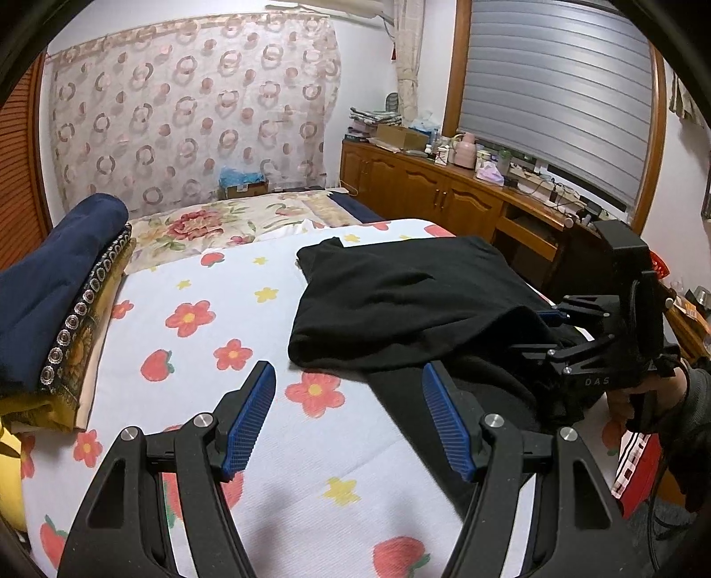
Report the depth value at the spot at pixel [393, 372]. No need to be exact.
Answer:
approximately 9 in
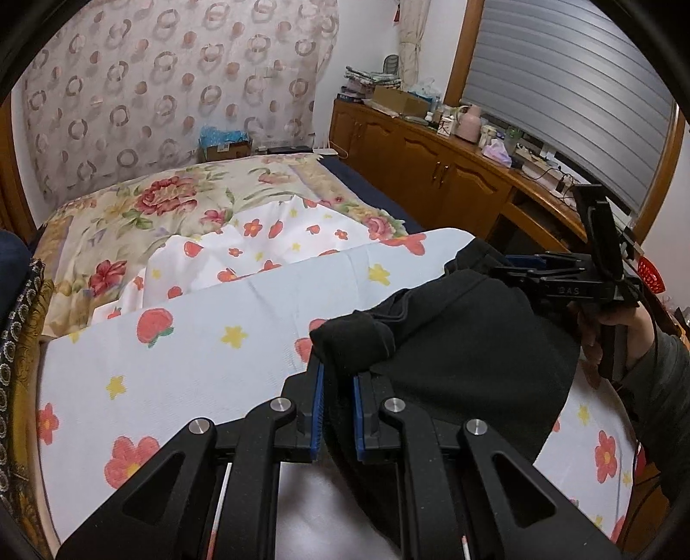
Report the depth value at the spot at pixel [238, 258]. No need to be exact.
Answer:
approximately 22 in
